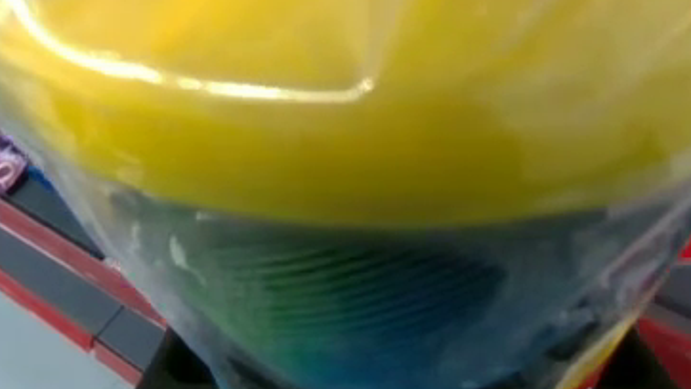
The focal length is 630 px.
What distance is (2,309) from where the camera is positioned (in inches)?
51.36

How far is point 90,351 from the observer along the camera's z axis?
3.801 ft

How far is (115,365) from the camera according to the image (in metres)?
1.126

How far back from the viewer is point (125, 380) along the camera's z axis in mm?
1118

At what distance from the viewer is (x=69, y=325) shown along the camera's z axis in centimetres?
116.9

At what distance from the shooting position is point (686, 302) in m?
0.222

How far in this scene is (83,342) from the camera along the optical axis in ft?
3.813

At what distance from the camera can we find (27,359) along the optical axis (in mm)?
1236
